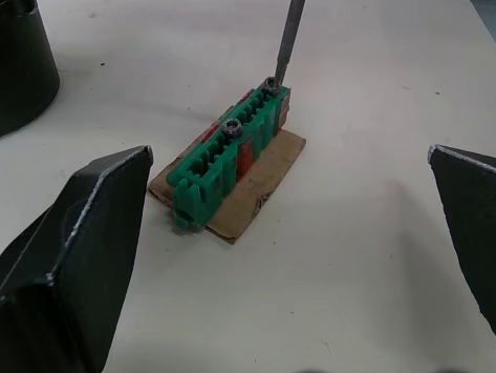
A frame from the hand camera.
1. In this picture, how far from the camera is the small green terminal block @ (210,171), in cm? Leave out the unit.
9.9
